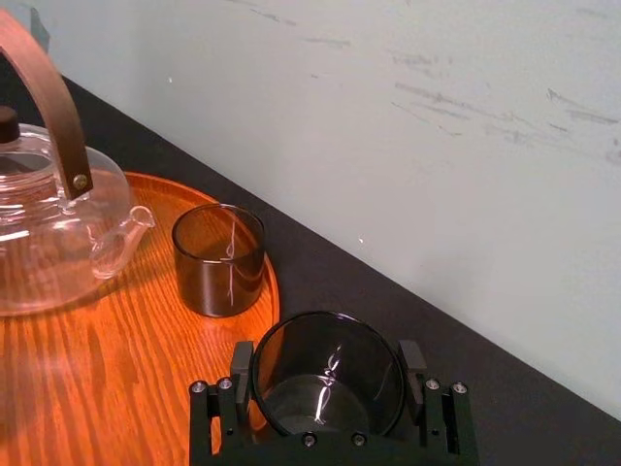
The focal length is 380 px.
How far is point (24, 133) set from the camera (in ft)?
0.850

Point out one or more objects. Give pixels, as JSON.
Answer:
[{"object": "smoky glass tumbler", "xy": [329, 379]}]

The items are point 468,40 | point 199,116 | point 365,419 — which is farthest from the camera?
point 199,116

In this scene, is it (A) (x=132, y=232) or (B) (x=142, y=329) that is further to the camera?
(B) (x=142, y=329)

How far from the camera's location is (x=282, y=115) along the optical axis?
370 mm

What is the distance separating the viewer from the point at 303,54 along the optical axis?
12.88 inches

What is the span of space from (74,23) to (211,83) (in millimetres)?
301

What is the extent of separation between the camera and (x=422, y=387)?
0.507 ft

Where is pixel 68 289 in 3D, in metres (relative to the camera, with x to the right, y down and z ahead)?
(-0.166, 0.035, 0.258)

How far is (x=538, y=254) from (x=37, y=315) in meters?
0.357

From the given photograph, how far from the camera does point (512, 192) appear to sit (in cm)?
26.4

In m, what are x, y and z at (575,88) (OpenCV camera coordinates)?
(0.152, -0.087, 0.218)

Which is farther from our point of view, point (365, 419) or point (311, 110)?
point (311, 110)

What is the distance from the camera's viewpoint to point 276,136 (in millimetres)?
387

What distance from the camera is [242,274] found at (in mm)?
270

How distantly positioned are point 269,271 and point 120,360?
125mm

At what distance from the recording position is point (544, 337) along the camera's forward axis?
29.1 cm

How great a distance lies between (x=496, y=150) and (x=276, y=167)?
0.718 feet
